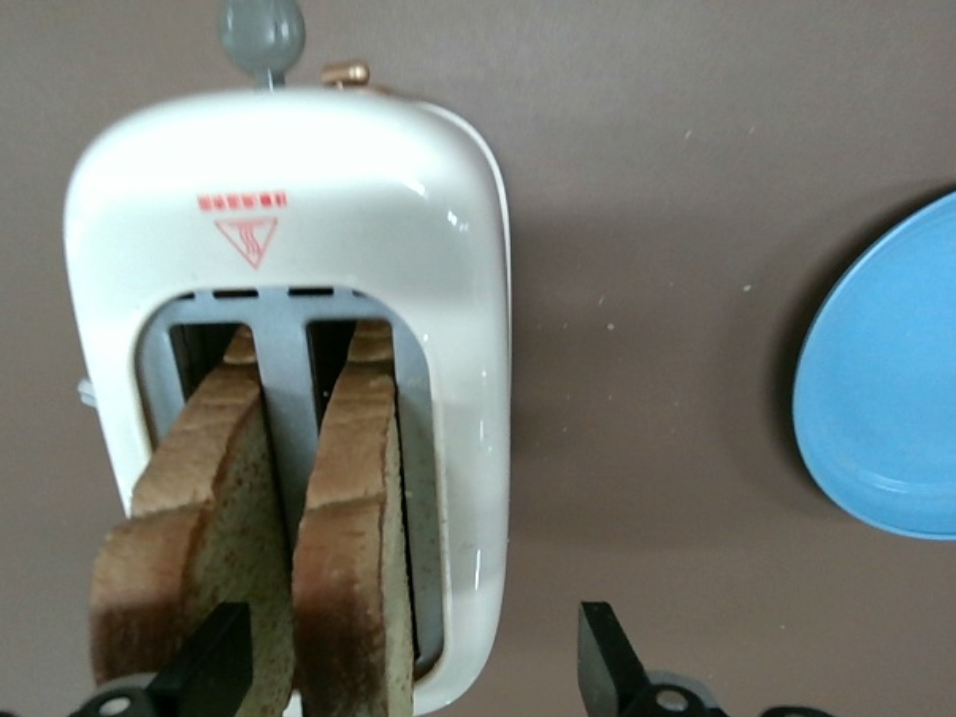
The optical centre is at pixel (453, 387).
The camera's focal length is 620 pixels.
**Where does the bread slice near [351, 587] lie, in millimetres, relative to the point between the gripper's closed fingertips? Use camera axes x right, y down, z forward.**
(-11, -20, -35)

